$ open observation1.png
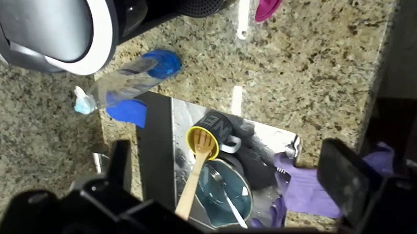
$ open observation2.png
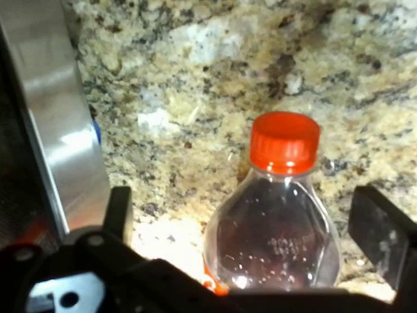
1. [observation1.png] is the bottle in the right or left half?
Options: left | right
left
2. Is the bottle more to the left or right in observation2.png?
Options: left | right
right
